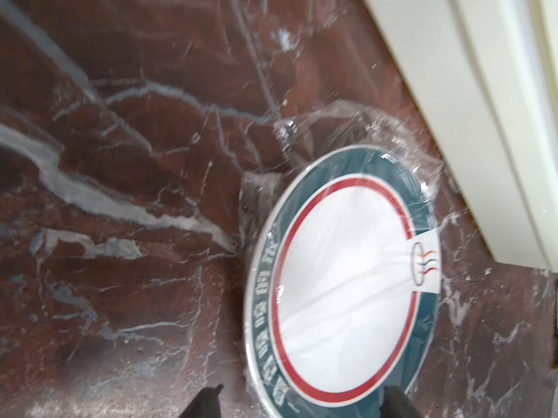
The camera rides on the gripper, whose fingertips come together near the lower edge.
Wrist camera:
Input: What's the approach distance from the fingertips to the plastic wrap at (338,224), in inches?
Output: 4.5 in.
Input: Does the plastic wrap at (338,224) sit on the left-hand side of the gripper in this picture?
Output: Nope.
